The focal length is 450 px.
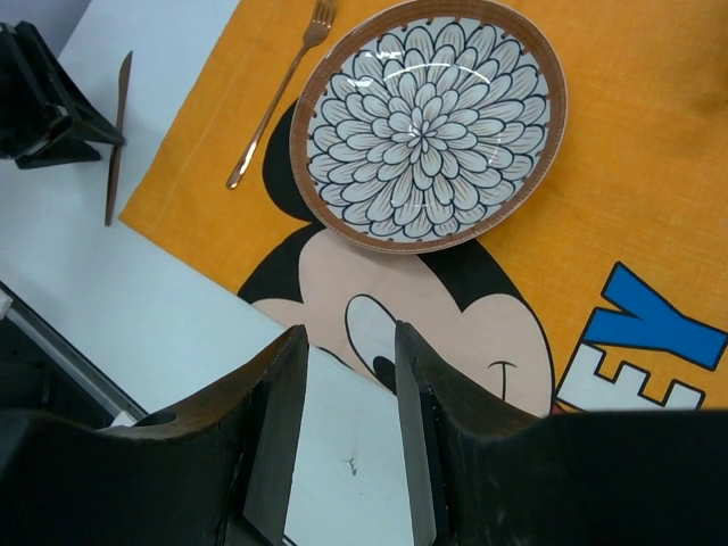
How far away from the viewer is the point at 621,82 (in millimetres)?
317

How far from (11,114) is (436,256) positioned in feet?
1.222

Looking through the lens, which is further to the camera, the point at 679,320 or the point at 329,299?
the point at 329,299

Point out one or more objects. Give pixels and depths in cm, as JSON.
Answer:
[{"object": "plate", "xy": [427, 120], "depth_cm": 35.4}, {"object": "knife", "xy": [123, 85], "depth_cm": 49.4}, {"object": "fork", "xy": [312, 36], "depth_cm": 41.9}]

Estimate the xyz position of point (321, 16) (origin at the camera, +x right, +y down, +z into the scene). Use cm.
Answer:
(-4.2, -24.5, 42.0)

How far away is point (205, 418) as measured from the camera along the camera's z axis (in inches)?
2.94

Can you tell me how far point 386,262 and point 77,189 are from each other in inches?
14.37

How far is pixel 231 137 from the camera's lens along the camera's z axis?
0.426 meters

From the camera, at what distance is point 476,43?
343mm

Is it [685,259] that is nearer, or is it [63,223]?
[685,259]

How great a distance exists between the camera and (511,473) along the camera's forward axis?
1.57 inches

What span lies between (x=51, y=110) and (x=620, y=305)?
468mm

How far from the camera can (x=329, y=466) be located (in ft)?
1.079

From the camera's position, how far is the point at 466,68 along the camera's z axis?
1.149 feet

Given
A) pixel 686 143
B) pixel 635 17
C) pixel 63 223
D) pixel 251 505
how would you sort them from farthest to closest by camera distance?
pixel 63 223 → pixel 635 17 → pixel 686 143 → pixel 251 505

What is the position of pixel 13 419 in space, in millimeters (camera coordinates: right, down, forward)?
(-28, 11, 35)

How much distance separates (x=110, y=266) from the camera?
44.3 centimetres

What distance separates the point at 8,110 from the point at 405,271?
0.356m
